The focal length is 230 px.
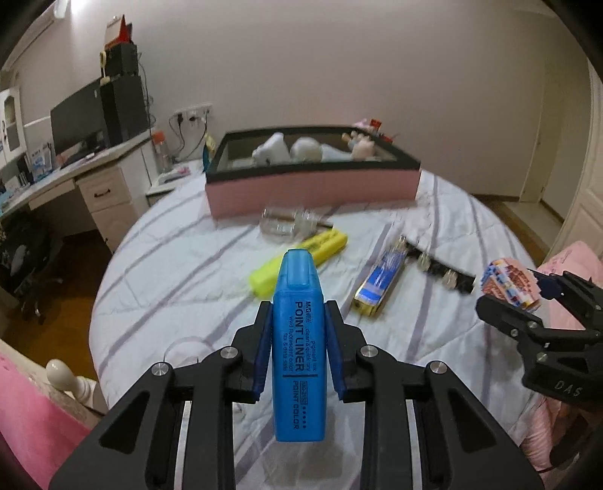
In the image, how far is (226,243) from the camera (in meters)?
0.23

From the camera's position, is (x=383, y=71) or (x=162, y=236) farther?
(x=383, y=71)

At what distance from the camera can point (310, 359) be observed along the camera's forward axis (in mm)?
91

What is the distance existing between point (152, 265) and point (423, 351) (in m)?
0.24

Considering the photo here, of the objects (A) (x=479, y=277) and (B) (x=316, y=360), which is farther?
(A) (x=479, y=277)

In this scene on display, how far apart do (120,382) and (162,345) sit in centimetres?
4.7

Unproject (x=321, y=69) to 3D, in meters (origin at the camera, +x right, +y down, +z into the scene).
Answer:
(0.149, -1.044, 1.052)

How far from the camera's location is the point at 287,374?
0.09m

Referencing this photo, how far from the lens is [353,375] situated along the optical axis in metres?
0.07

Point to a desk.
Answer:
[75, 173]

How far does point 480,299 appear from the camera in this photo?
0.375ft

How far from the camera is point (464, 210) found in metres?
0.27

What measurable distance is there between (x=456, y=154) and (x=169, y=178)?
2.12m

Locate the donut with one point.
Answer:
(505, 279)

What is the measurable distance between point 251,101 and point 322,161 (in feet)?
3.91

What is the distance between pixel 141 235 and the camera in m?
0.24

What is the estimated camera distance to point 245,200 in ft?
0.85

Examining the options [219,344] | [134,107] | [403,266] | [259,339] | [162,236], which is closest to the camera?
[259,339]

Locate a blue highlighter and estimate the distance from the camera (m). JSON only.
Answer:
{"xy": [297, 350], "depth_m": 0.093}

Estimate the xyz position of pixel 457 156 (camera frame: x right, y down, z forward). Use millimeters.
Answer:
(1386, -781, 1516)
